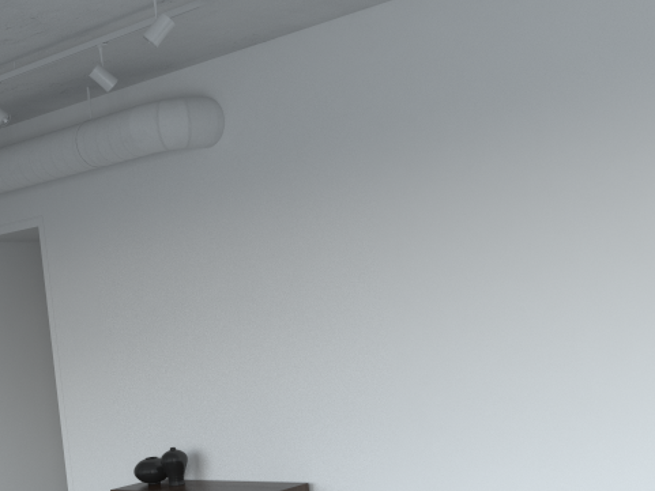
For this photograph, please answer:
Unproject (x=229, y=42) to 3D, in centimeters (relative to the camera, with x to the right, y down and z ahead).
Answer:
(-57, -118, 706)

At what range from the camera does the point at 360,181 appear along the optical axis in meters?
6.75

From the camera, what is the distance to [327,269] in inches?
273

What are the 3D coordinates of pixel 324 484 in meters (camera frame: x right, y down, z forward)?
(-0.02, 1.39, 7.01)

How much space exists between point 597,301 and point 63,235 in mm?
4097

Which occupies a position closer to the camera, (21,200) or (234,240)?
(234,240)

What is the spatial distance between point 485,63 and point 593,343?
4.92 ft

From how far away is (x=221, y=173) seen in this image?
743cm

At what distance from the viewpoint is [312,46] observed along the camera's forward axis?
6928mm

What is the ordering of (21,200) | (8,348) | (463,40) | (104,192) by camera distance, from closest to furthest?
(463,40) → (104,192) → (21,200) → (8,348)

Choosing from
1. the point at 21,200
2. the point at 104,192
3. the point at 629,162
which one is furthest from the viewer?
the point at 21,200

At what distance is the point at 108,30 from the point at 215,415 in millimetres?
2558

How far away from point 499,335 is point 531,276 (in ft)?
1.17

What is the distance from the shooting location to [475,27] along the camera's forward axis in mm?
6235

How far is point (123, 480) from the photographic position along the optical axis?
8.17 m

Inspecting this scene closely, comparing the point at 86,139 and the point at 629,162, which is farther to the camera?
the point at 86,139

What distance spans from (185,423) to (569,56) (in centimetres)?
344

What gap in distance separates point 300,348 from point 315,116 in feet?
4.45

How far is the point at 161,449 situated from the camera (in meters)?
7.90

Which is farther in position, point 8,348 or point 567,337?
point 8,348

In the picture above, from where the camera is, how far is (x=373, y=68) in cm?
666

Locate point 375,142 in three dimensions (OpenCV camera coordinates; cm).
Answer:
(26, -57, 667)

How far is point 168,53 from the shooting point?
7125 millimetres
